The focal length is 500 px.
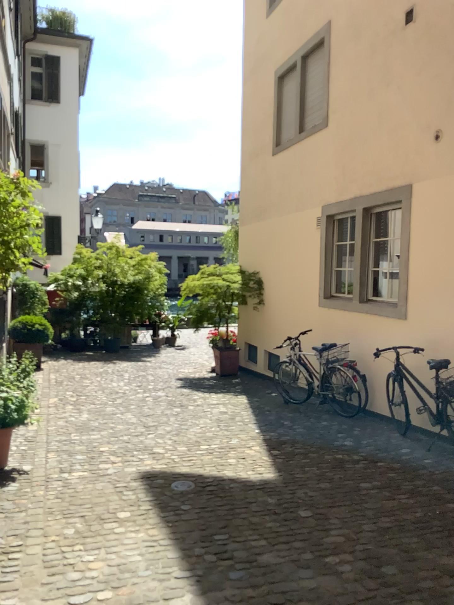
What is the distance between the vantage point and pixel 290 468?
4363 mm

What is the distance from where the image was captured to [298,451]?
16.0ft

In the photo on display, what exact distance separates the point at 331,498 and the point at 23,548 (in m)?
2.10

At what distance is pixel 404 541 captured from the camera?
9.92 feet

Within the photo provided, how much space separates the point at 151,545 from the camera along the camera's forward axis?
9.59 ft

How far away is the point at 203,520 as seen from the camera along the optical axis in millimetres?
3275

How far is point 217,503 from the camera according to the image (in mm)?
3551

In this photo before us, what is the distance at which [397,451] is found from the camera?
4.98 meters

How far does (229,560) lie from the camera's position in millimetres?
2773

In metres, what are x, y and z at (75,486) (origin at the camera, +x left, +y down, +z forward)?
(1.18, 1.44, 3.88)

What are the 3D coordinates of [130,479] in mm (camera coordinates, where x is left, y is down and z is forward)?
(783, 1432, 4016)

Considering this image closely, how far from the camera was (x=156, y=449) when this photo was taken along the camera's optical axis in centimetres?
483

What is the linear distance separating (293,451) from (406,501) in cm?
137

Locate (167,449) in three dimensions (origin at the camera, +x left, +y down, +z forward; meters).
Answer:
(0.58, 1.43, 4.83)
